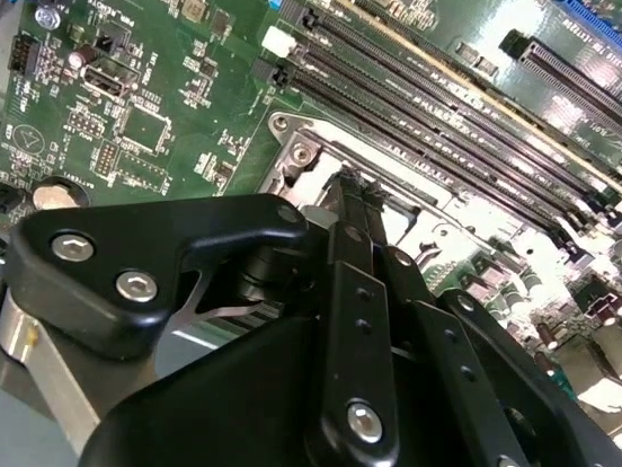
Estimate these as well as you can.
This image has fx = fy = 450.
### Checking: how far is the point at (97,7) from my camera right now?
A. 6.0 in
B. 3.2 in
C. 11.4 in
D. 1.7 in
A

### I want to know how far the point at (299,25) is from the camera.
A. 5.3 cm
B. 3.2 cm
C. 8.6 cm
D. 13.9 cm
D

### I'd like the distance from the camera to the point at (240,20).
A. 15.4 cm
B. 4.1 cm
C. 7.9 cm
A

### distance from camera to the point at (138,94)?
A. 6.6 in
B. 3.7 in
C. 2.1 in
A

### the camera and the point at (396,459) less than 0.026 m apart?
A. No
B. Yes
A

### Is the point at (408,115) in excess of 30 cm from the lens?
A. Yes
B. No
B

